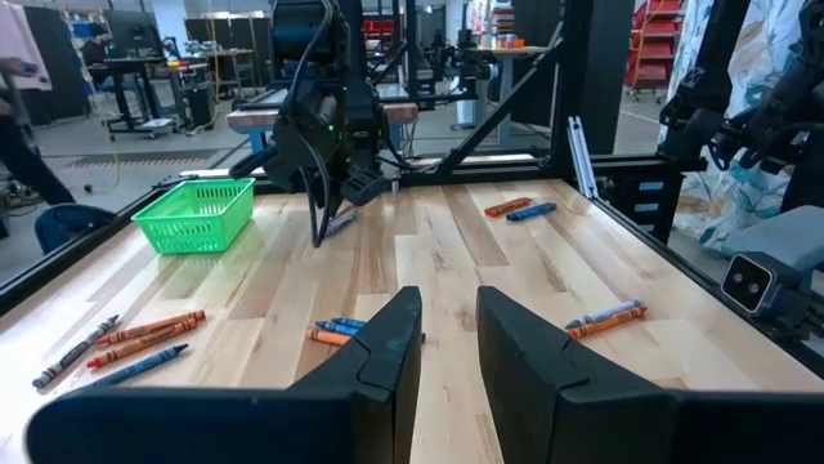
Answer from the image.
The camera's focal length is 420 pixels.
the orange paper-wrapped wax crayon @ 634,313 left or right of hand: right
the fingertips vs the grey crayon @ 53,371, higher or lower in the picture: higher
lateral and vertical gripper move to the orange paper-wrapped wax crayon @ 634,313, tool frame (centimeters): right: 19, down: 15
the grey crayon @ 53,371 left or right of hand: left
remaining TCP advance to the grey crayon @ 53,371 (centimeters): 18
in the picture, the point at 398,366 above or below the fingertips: below
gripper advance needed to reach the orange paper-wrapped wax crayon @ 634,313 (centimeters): 25
